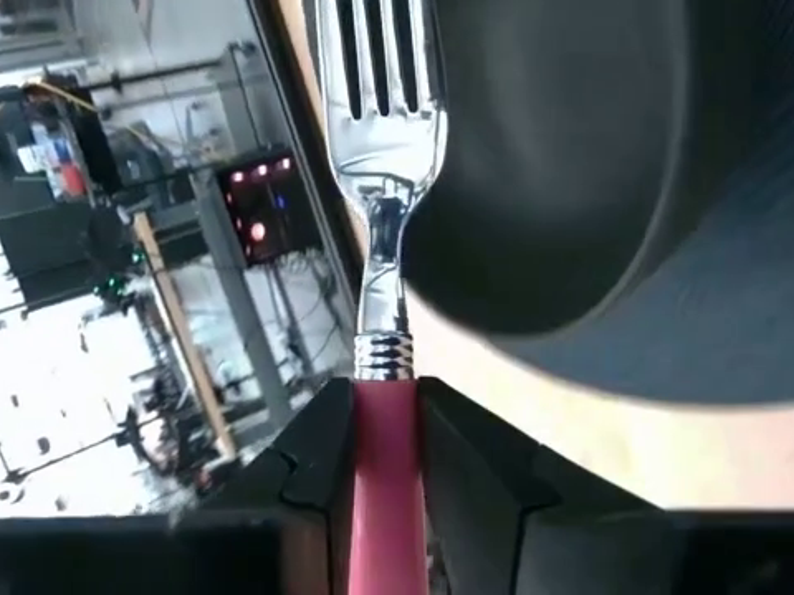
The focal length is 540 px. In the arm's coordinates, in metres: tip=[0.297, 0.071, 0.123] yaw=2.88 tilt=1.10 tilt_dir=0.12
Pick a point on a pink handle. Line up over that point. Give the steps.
Pink handle: pixel (387, 542)
Spot straight below the gripper: (765, 225)
Error right in the image ≈ 0.023 m (measured in the arm's xy plane; from this camera angle, the point appears left of the landing spot)
Error up in the image ≈ -0.006 m
Image right, in the arm's axes = (cos(yaw), sin(yaw)) = (cos(2.88), sin(2.88)) = (-0.966, 0.259)
Image up, in the arm's axes = (-sin(yaw), cos(yaw)) = (-0.259, -0.966)
Move = error right × image right + error up × image up = 0.023 × (-0.966, 0.259) + (-0.006) × (-0.259, -0.966) = (-0.021, 0.012) m
New position = tip + move = (0.297, 0.071) + (-0.021, 0.012) = (0.276, 0.083) m
Length of the move = √((-0.021)² + 0.012²) = 0.024 m
Lined up already (within 0.02 m)? 0.024 ≥ 0.02, so no
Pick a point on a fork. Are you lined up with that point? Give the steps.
Fork: pixel (377, 33)
Spot straight below the gripper: (765, 225)
Error right in the image ≈ -0.040 m
Error up in the image ≈ 0.058 m
Image right, in the arm's axes = (cos(yaw), sin(yaw)) = (cos(2.88), sin(2.88)) = (-0.966, 0.259)
Image up, in the arm's axes = (-sin(yaw), cos(yaw)) = (-0.259, -0.966)
Move = error right × image right + error up × image up = -0.040 × (-0.966, 0.259) + 0.058 × (-0.259, -0.966) = (0.024, -0.066) m
New position = tip + move = (0.297, 0.071) + (0.024, -0.066) = (0.321, 0.005) m
Length of the move = √(0.024² + (-0.066)²) = 0.070 m
Lined up (within 0.02 m)? 0.070 ≥ 0.02, so no
